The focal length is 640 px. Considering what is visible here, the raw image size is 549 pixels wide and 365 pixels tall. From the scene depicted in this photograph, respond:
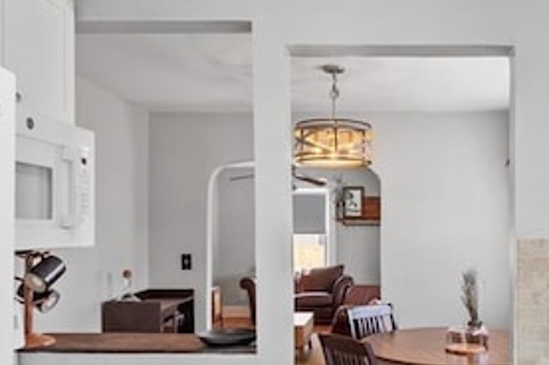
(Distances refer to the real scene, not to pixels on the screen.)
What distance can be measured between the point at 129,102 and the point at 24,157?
4.29m

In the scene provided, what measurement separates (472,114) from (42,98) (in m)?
4.59

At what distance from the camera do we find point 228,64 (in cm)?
448

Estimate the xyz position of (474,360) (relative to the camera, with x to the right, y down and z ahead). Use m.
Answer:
(1.02, 0.90, 3.09)

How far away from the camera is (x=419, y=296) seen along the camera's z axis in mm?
5894

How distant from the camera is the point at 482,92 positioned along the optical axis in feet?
16.5

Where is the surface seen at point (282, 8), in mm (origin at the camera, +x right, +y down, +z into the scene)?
(41, -583, 2279)

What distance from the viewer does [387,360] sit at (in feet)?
10.7

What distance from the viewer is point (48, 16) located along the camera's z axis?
2179mm

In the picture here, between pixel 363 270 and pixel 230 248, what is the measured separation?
169 cm

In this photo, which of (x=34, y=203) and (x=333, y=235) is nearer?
(x=34, y=203)

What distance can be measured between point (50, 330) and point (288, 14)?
9.19 feet

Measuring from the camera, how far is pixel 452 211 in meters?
5.92

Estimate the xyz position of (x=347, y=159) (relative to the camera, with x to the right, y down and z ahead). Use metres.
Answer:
(0.52, -0.15, 4.45)

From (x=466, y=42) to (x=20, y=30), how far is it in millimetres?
1368

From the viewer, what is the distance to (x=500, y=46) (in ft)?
7.10

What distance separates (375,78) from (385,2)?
251 centimetres

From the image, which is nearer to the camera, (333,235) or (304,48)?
(304,48)

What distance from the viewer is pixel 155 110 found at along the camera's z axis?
6310 millimetres

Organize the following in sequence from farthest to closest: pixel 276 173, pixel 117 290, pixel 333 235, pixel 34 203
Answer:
pixel 333 235 > pixel 117 290 > pixel 276 173 > pixel 34 203

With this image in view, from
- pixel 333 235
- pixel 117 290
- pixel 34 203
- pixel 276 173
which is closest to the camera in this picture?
pixel 34 203

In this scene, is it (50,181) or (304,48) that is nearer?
(50,181)

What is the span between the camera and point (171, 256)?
6.22 m
